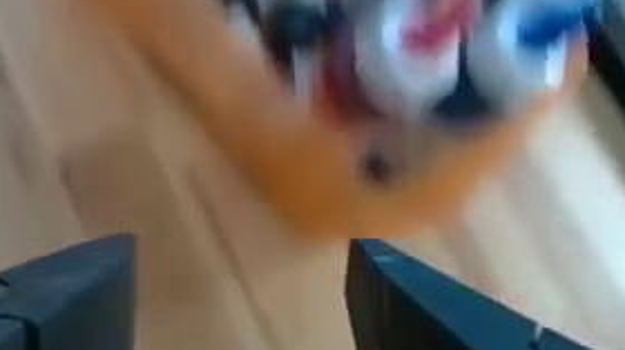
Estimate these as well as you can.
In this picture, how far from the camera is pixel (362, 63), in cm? 21 centimeters
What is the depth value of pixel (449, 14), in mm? 202 millimeters
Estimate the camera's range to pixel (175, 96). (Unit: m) 0.28 meters
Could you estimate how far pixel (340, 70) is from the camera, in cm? 22 centimeters
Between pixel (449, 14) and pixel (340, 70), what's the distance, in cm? 4 centimeters
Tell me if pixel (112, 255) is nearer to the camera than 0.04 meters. No
